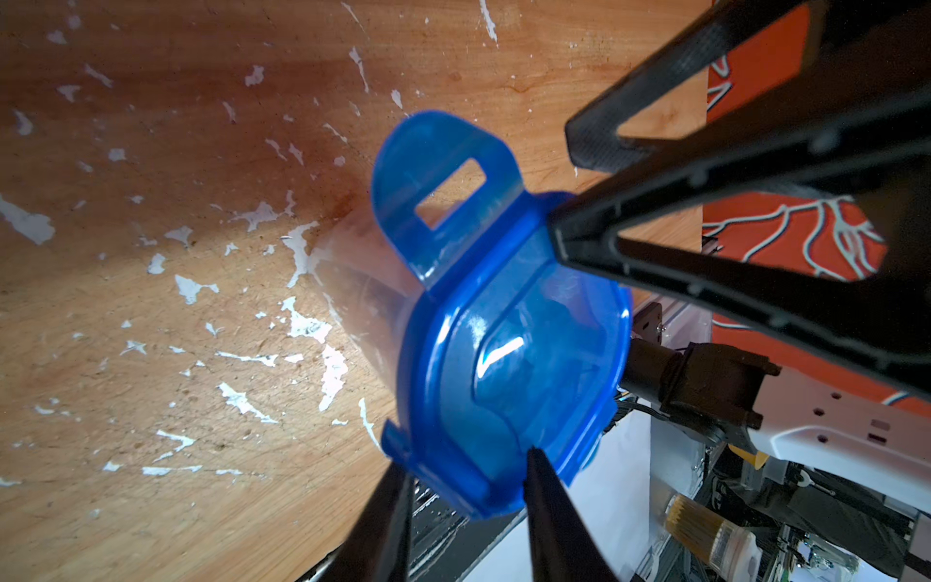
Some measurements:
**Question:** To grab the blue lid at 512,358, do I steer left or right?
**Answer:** Right, as far as I can tell.

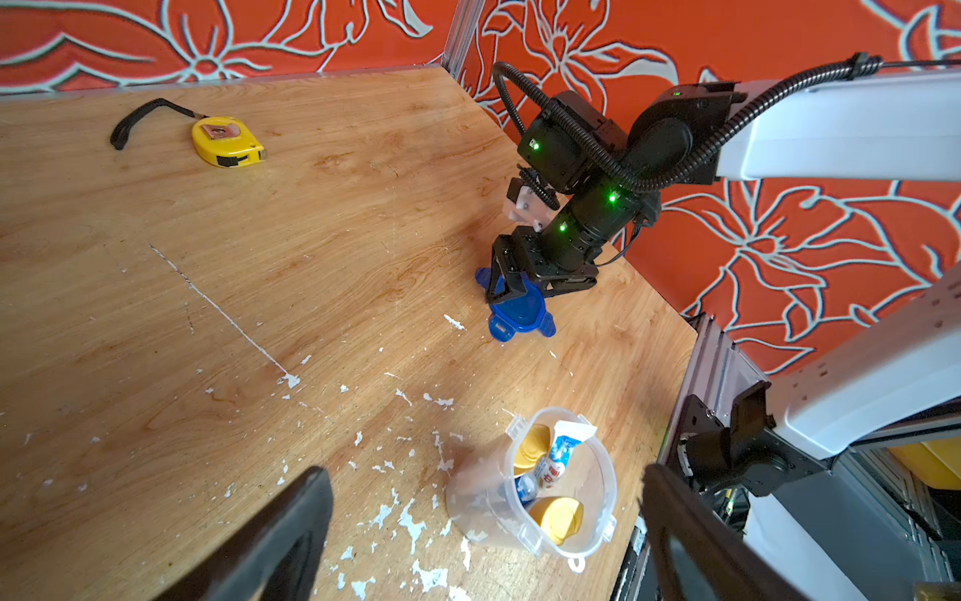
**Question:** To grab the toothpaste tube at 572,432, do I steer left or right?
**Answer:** Right, as far as I can tell.

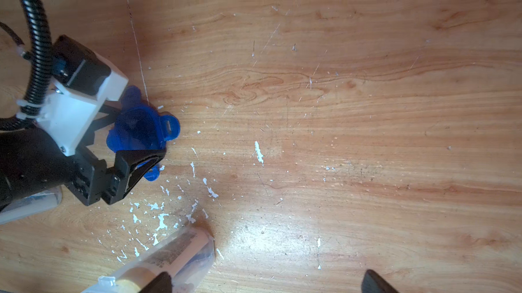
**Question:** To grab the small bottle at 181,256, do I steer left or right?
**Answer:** Left, as far as I can tell.

